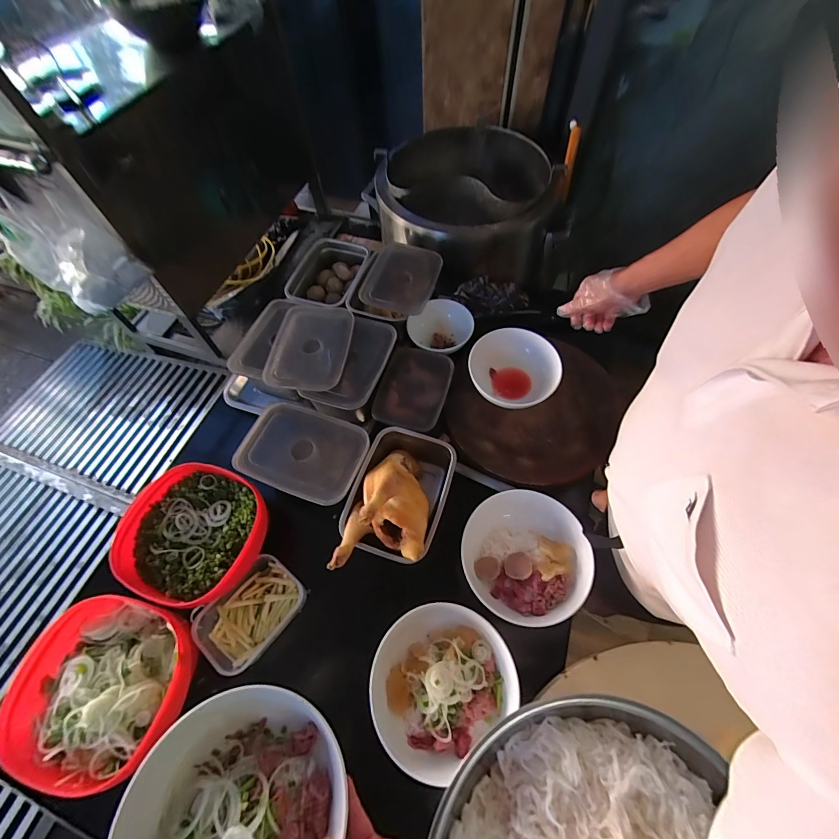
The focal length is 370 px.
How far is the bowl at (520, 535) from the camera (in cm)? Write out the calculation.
Opposite edges: (527, 490), (527, 627)
Real size ≈ 22.0 cm
Size in the image = 627 - 490 = 137 px
Distance from the camera = focal length × real size / size in the image = 370 × 22.0 / 137 = 59.4 cm
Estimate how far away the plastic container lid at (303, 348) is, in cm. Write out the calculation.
Opposite edges: (271, 347), (350, 347)
Real size ≈ 16.0 cm
Size in the image = 350 - 271 = 79 px
Distance from the camera = focal length × real size / size in the image = 370 × 16.0 / 79 = 74.9 cm
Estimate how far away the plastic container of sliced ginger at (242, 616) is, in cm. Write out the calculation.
Opposite edges: (203, 655), (297, 578)
Real size ≈ 19.3 cm
Size in the image = √((297 - 203)² + (655 - 578)²) = 122 px
Distance from the camera = focal length × real size / size in the image = 370 × 19.3 / 122 = 58.5 cm
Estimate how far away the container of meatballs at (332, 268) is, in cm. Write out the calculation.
Opposite edges: (285, 296), (368, 250)
Real size ≈ 23.1 cm
Size in the image = √((368 - 285)² + (296 - 250)²) = 95 px
Distance from the camera = focal length × real size / size in the image = 370 × 23.1 / 95 = 90.0 cm
